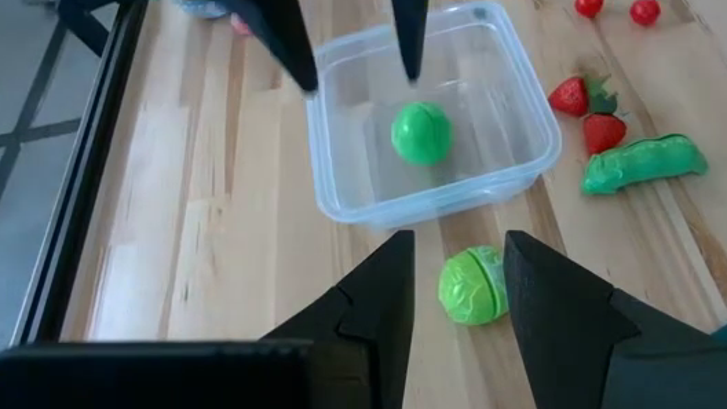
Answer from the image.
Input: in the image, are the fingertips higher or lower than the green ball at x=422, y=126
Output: In the image, the fingertips appear lower than the green ball at x=422, y=126.
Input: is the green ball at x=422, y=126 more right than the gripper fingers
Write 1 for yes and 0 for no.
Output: 0
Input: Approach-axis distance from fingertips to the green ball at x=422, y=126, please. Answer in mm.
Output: It's 251 millimeters.
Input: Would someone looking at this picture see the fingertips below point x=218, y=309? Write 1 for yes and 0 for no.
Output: 0.
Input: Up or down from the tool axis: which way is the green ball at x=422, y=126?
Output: The gripper should go down.
